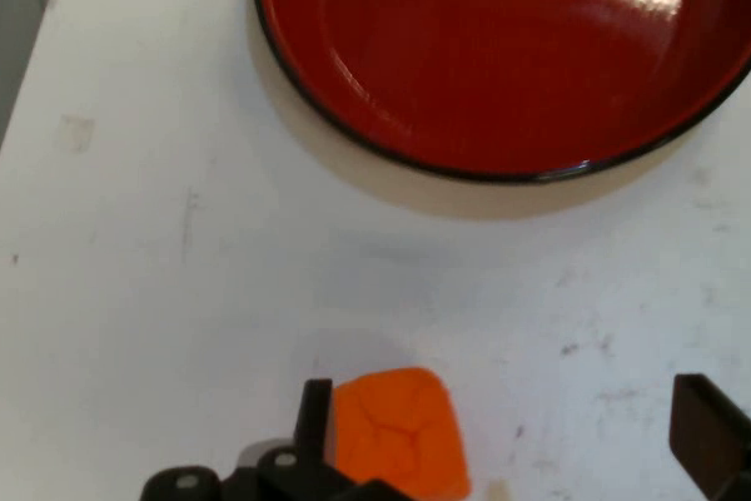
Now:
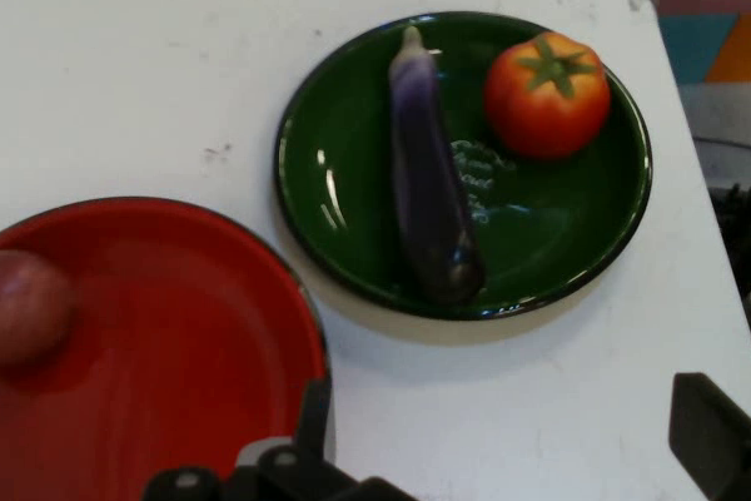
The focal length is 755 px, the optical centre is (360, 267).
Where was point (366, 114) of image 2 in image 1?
out of view
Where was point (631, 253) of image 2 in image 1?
out of view
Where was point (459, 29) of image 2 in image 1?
out of view
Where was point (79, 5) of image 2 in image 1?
out of view
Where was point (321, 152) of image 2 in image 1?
out of view
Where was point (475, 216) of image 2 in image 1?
out of view
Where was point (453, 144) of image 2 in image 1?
out of view
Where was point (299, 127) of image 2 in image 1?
out of view
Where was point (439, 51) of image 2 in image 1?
out of view
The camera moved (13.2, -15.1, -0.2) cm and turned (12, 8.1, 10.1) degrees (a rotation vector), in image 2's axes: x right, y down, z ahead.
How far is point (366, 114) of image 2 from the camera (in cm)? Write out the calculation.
Same point in image 1: out of view, so can't triangulate
Estimated depth ≈ 51.1 cm
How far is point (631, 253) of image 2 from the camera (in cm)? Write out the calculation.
Same point in image 1: out of view, so can't triangulate
Estimated depth ≈ 45.4 cm
